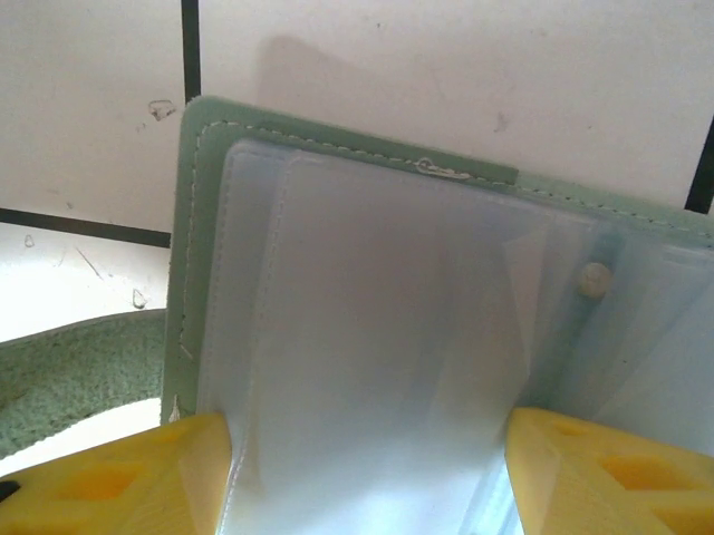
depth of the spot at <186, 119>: 84 mm
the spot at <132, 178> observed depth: 104 mm
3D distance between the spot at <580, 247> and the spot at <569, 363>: 23 mm
